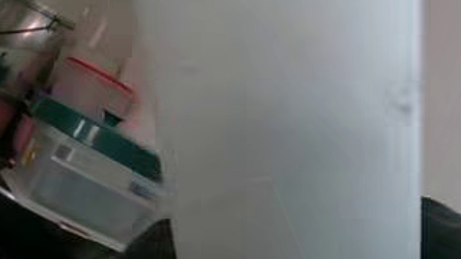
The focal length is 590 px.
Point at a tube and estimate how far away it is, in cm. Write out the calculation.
Position in the image: (275, 164)
Endpoints: (161, 149), (420, 149)
Span in pixels = 420 - 161 = 259 px
Actual span ≈ 2.9 cm
Depth = focal length × actual span / span in pixels = 590 × 2.9 / 259 = 6.6 cm
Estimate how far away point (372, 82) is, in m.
0.06
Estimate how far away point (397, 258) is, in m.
0.07
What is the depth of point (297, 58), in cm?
5.9
